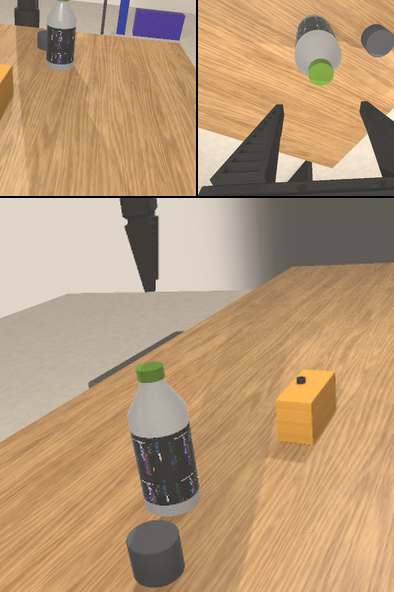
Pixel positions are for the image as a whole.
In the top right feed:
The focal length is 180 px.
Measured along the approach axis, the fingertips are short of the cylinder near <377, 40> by 21.3 cm.
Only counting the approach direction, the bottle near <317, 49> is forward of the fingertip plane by 11.3 cm.
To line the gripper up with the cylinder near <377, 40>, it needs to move 11.7 cm to the right.
